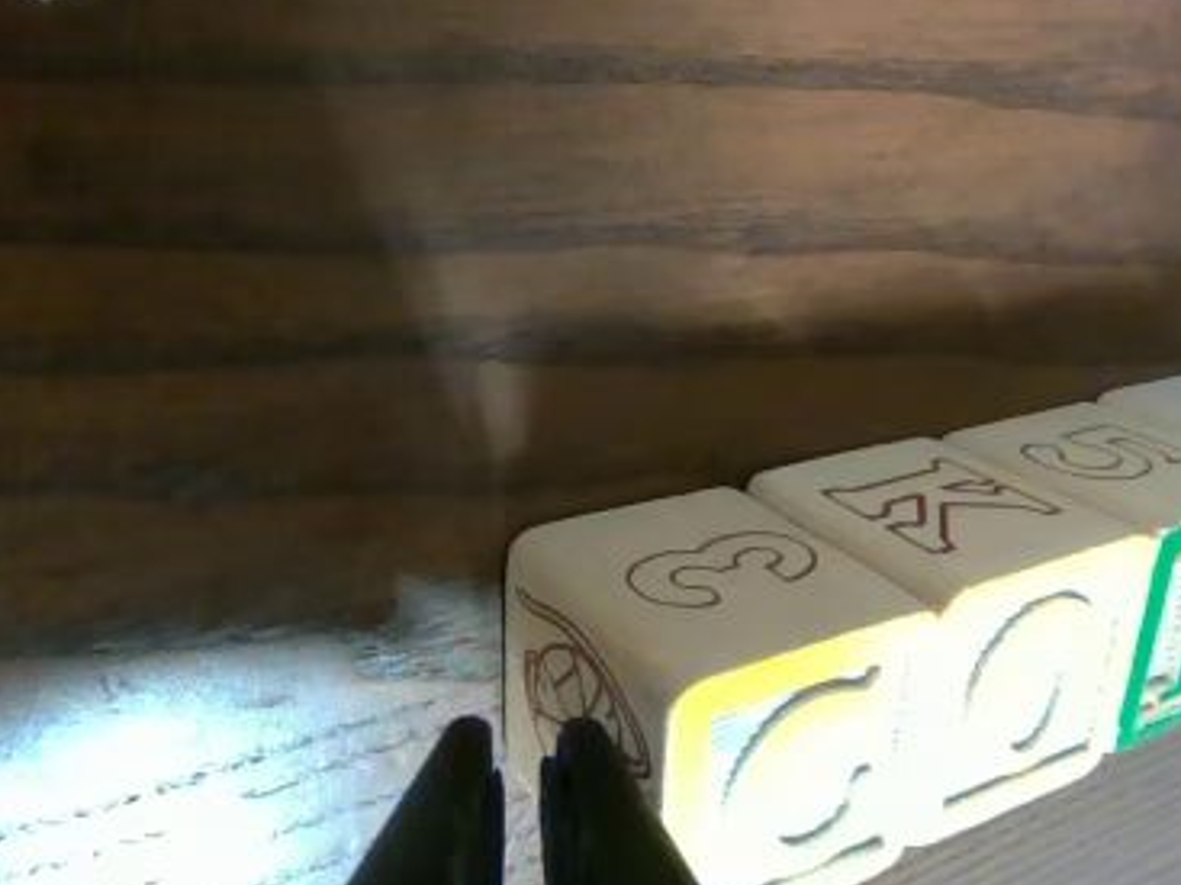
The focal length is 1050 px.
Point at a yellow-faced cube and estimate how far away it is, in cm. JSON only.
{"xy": [703, 629], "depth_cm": 9.1}
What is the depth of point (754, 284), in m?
0.11
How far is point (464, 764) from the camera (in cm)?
8.3
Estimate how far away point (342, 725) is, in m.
0.11
